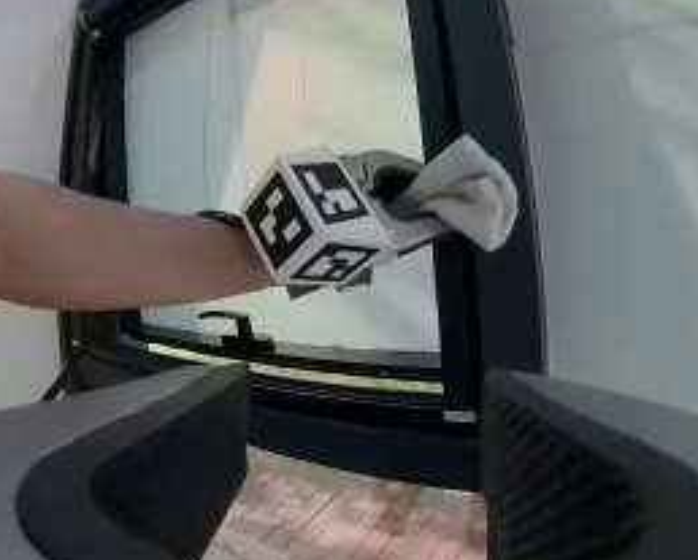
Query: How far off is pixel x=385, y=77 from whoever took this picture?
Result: About 528 mm
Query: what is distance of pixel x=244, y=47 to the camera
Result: About 640 mm
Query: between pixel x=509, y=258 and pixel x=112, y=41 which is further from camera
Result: Pixel x=112, y=41
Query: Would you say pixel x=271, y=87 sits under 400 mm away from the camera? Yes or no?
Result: No
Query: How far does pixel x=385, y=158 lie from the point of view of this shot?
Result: About 360 mm
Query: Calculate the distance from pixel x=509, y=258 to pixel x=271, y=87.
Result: About 486 mm
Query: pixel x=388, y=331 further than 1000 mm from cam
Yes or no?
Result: No
